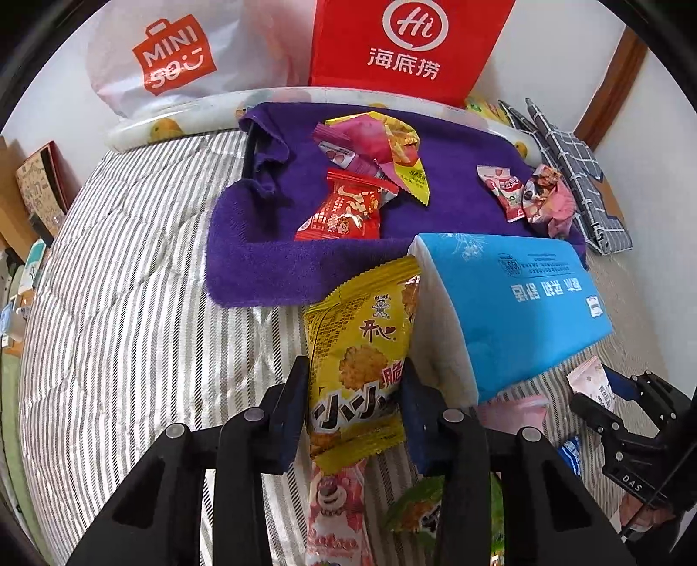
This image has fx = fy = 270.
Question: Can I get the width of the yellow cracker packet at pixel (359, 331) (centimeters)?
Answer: 3.4 cm.

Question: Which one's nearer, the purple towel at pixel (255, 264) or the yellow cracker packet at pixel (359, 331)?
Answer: The yellow cracker packet.

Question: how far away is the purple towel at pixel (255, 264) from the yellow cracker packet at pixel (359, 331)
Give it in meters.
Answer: 0.071 m.

